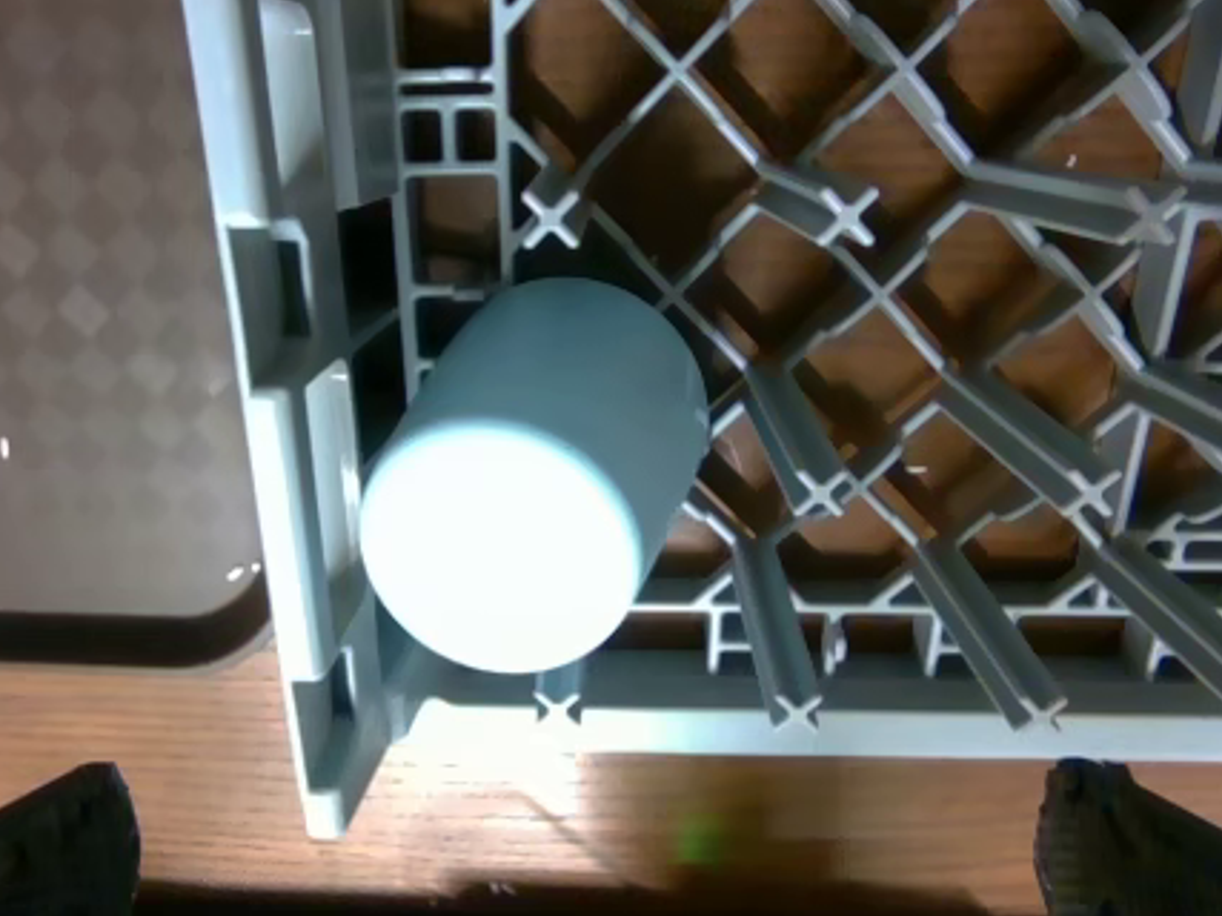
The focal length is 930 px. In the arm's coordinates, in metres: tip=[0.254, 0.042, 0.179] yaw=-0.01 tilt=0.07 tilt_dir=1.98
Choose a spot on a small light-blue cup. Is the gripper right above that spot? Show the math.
Small light-blue cup: at (516, 490)
Where the gripper would land: (582, 526)
Gap right in the image: about -0.013 m
Gap up in the image: about 0.006 m
Image right, in the arm's axes = (cos(yaw), sin(yaw)) = (cos(-0.01), sin(-0.01)) = (1.000, -0.010)
Image up, in the arm's axes = (-sin(yaw), cos(yaw)) = (0.010, 1.000)
Move = gap right * image right + gap up * image up = -0.013 * (1.000, -0.010) + 0.006 * (0.010, 1.000) = (-0.013, 0.006) m
Target = tip + move = (0.254, 0.042) + (-0.013, 0.006) = (0.241, 0.048) m
Distance to move = sqrt((-0.013)^2 + 0.006^2) = 0.014 m
Lined up (within 0.02 m)? 0.014 < 0.02, so yes
